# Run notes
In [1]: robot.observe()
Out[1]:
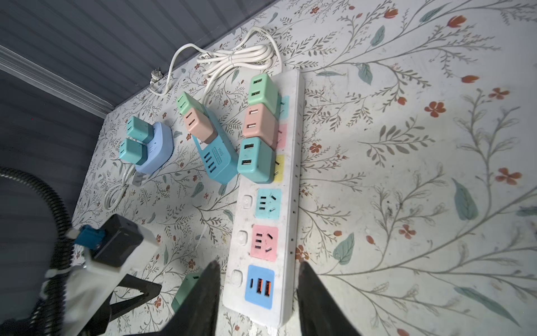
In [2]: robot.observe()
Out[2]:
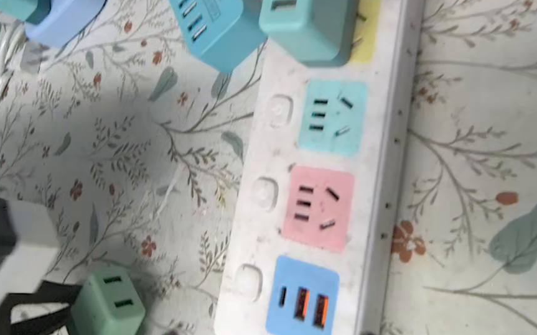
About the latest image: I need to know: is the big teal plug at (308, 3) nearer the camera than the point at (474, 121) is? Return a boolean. true
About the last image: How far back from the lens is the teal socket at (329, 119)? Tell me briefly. I'd estimate 205 millimeters.
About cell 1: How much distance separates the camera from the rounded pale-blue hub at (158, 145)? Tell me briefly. 404 millimeters, roughly.
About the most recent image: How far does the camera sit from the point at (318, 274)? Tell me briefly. Looks like 198 millimeters.
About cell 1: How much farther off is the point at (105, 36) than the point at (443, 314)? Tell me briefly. The gap is 358 millimeters.
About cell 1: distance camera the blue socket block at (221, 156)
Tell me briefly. Close to 296 millimeters.
